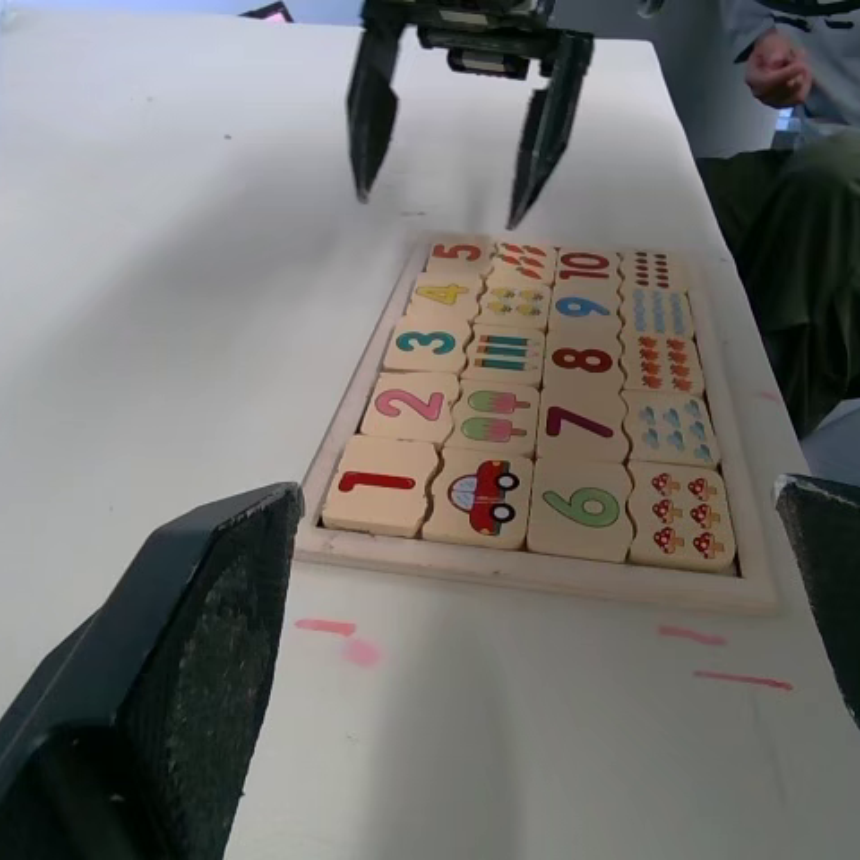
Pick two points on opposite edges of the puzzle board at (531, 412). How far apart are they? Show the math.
Real size ≈ 13.1 cm
Opposite edges: (346, 392), (739, 436)
Apparent size = √((739 − 346)² + (436 − 392)²) = 395 px
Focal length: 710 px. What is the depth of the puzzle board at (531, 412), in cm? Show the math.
Distance = focal length × real size / apparent size = 710 × 13.1 / 395 = 23.5 cm
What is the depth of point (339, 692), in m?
0.157
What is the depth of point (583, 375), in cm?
24.7
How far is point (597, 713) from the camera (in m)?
0.155
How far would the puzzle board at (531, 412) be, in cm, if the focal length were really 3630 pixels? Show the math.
Distance = focal length × real size / apparent size = 3630 × 13.1 / 395 = 120.4 cm
